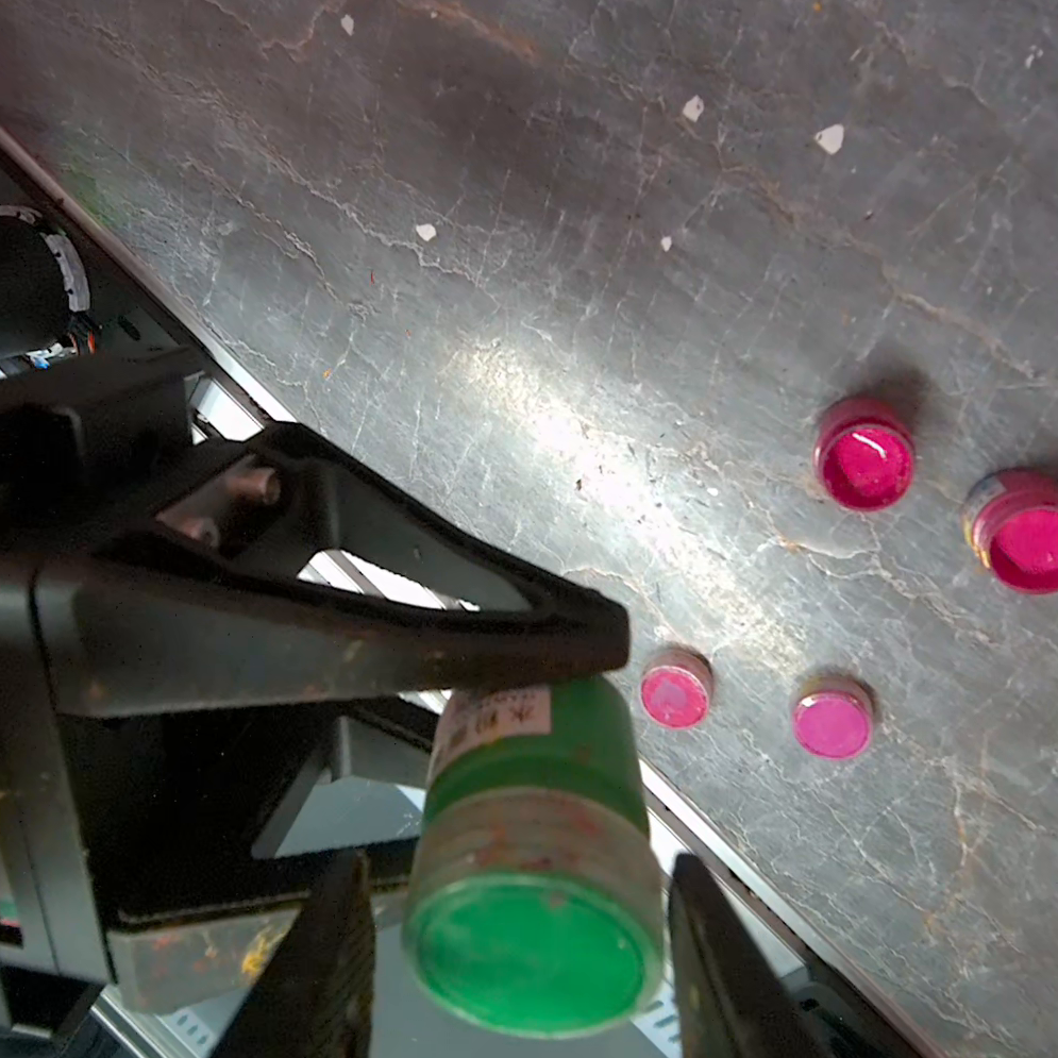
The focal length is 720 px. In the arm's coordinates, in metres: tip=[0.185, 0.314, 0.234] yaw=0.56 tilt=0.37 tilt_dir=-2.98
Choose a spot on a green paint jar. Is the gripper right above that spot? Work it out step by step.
Green paint jar: at (533, 922)
Going straight down, the gripper lands at: (528, 903)
Offset right in the image: about 0.003 m
Offset up in the image: about 0.005 m, after correcting for the viewing angle (in raw pixels, the point is below the landing spot)
Image right, in the arm's axes = (cos(yaw), sin(yaw)) = (cos(0.56), sin(0.56)) = (0.847, 0.531)
Image up, in the arm's axes = (-sin(yaw), cos(yaw)) = (-0.531, 0.847)
Move = offset right * image right + offset up * image up = 0.003 * (0.847, 0.531) + 0.005 * (-0.531, 0.847) = (0.000, 0.006) m
New position = tip + move = (0.185, 0.314) + (0.000, 0.006) = (0.185, 0.320) m
Distance to move = sqrt(0.000^2 + 0.006^2) = 0.006 m
Lined up (within 0.02 m)? 0.006 < 0.02, so yes
